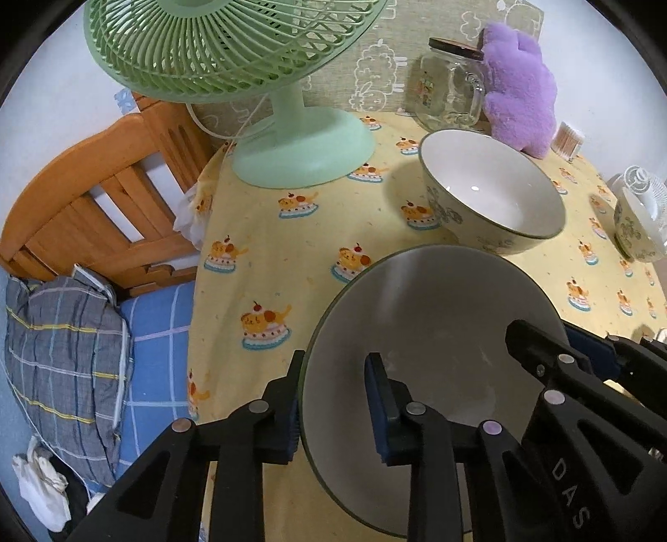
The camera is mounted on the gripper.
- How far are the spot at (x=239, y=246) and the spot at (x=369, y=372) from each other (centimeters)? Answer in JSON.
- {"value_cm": 15.9}
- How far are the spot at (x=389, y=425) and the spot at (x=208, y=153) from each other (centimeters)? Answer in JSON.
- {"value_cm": 42.1}
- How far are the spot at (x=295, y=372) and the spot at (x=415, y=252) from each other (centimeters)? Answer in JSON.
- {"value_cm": 7.2}
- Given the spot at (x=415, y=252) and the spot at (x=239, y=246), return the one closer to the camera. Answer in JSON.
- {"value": "spot at (x=415, y=252)"}
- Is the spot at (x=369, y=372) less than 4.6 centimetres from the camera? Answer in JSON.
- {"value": false}
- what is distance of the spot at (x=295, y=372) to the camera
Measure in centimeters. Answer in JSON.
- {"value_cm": 9.5}
